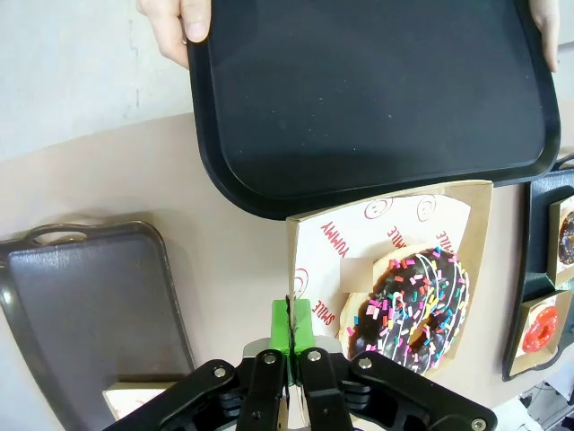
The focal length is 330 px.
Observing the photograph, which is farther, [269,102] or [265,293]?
[265,293]

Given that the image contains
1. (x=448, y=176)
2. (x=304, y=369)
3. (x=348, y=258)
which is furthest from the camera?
(x=448, y=176)

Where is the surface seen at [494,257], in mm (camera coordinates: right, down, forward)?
(303, 54, 404)

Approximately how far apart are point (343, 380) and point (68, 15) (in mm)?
477

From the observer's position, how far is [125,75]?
31.5 cm

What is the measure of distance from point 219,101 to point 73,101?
233 mm

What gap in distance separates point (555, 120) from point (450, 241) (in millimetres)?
230

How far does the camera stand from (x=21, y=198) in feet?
1.047

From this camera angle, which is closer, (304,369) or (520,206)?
(304,369)

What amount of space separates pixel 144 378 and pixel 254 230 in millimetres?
262

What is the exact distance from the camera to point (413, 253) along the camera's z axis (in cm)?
15.8

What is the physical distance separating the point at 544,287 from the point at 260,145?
53.6cm

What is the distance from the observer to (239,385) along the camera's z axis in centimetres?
9.6

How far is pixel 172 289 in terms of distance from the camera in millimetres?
357

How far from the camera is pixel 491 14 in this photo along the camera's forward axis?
0.221 meters

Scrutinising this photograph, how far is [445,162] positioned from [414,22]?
11.9 cm

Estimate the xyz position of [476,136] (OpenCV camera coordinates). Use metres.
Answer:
(0.163, -0.072, 0.239)

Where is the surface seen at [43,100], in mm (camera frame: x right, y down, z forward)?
(-301, -149, 302)

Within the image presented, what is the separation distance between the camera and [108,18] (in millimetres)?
300

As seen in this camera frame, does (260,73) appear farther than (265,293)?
No

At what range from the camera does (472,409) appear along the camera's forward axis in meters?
0.072

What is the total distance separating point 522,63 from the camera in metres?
0.233

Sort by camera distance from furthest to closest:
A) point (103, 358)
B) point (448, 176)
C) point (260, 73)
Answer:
point (103, 358)
point (448, 176)
point (260, 73)
